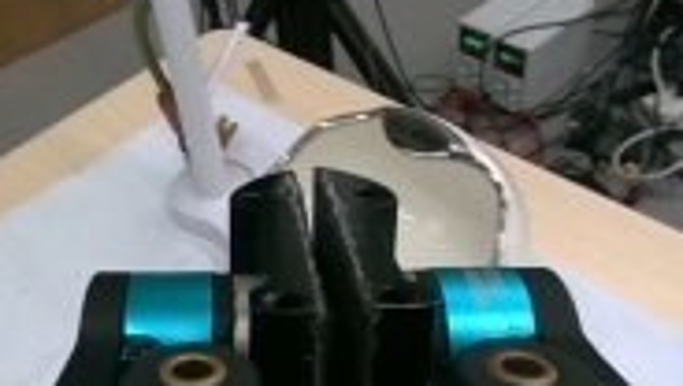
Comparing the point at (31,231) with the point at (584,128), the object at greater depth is the point at (584,128).
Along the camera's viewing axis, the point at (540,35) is 5 ft out.
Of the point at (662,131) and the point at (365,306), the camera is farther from the point at (662,131).
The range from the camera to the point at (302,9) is 5 ft.
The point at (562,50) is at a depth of 5 ft.
